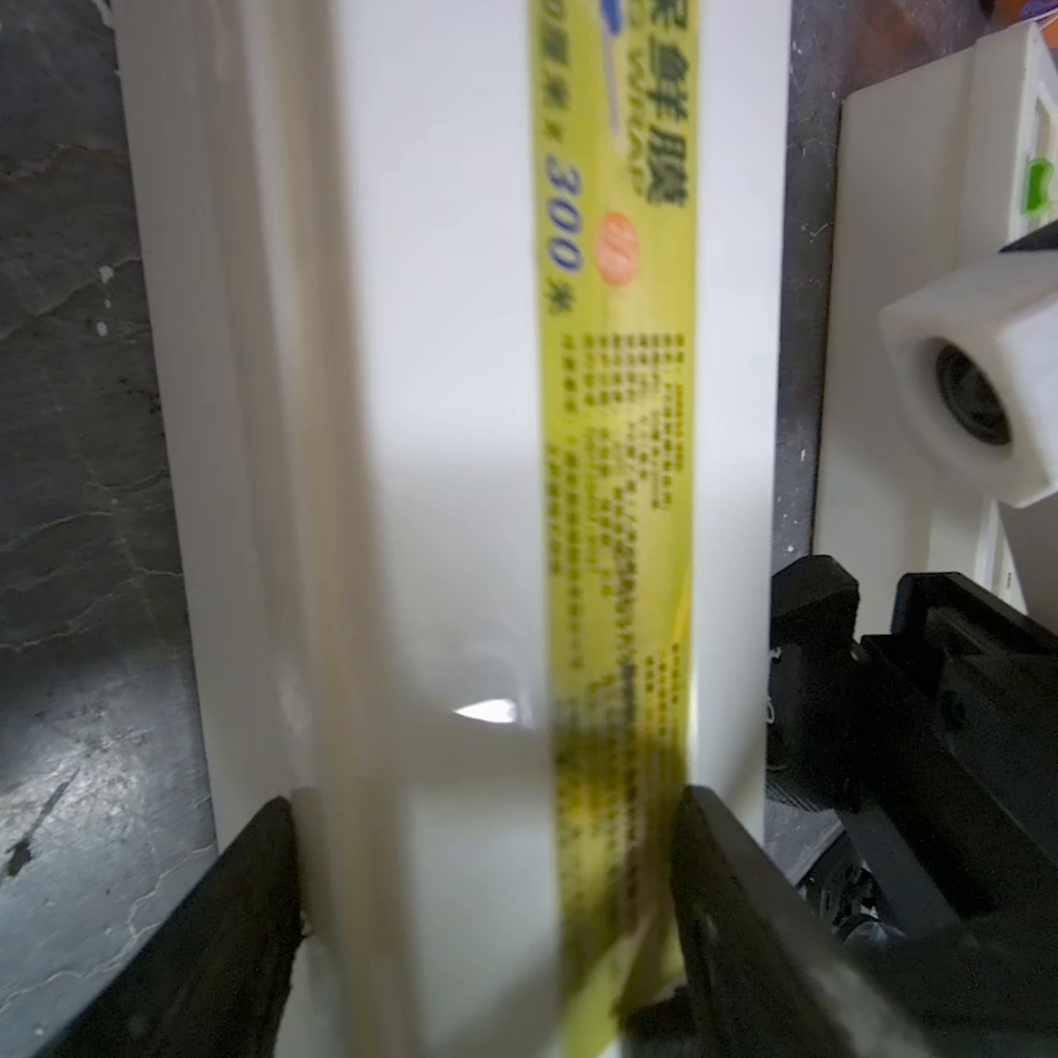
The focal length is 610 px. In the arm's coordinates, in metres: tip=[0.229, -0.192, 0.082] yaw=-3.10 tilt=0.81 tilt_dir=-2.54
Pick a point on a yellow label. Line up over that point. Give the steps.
Yellow label: at (612, 19)
Where the gripper would land: (487, 834)
Offset right in the image ≈ -0.003 m
Offset up in the image ≈ 0.099 m
Image right, in the arm's axes = (cos(yaw), sin(yaw)) = (cos(-3.10), sin(-3.10)) = (-0.999, -0.042)
Image up, in the arm's axes = (-sin(yaw), cos(yaw)) = (0.042, -0.999)
Move = offset right × image right + offset up × image up = -0.003 × (-0.999, -0.042) + 0.099 × (0.042, -0.999) = (0.007, -0.099) m
New position = tip + move = (0.229, -0.192) + (0.007, -0.099) = (0.236, -0.291) m
Length of the move = √(0.007² + (-0.099)²) = 0.099 m
Lined up to begin with (within 0.02 m)? 0.099 ≥ 0.02, so no
